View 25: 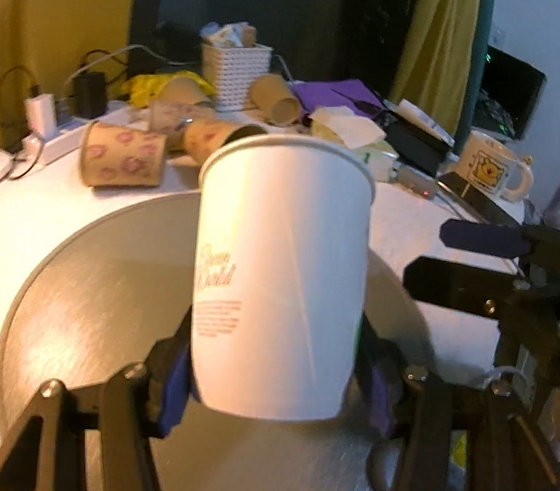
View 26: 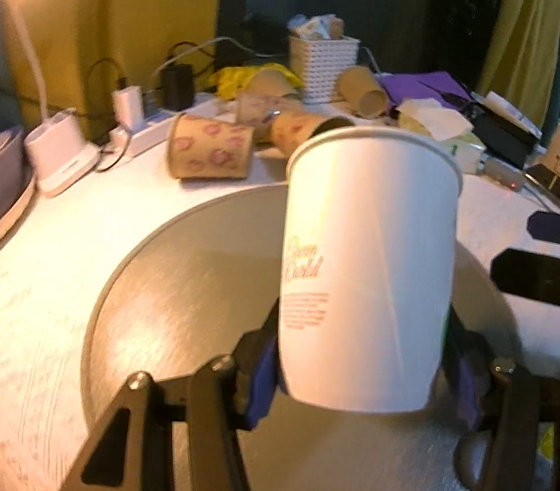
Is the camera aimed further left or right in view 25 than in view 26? right
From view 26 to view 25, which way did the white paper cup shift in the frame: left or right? left
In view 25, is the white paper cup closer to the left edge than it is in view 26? yes
